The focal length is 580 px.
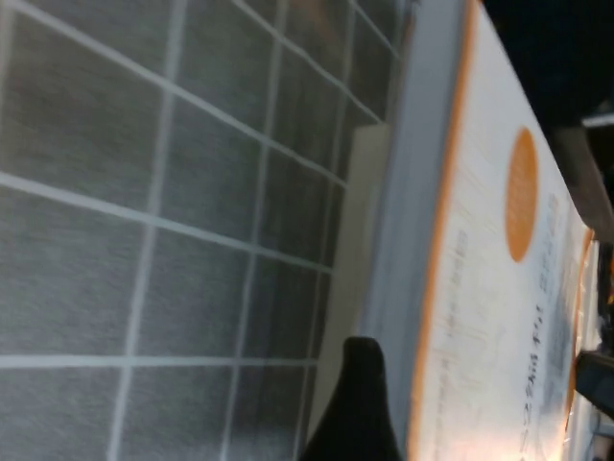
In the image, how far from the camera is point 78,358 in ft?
0.529

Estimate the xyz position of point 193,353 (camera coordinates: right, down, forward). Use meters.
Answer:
(-0.038, 0.040, 0.200)

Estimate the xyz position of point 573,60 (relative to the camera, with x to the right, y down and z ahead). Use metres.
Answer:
(0.125, -0.083, 0.271)

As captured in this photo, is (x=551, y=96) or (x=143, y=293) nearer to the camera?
(x=143, y=293)

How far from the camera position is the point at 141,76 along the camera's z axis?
0.603ft

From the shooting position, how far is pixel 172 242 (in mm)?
193

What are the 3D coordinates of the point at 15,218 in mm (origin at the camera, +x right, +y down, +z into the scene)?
(-73, -5, 148)

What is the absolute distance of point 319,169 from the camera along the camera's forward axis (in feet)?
0.872

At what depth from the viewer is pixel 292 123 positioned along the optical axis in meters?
0.249

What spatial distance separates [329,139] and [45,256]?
151 millimetres

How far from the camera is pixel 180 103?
19.7cm

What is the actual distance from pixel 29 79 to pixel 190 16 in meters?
0.068

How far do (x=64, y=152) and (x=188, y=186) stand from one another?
0.047 metres

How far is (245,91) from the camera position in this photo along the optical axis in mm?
226

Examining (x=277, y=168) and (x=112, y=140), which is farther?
(x=277, y=168)

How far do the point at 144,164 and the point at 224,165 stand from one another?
38mm

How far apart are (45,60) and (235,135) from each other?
78mm

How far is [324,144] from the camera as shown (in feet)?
0.884

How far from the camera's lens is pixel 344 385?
92 mm

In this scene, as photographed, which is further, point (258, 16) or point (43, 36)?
point (258, 16)
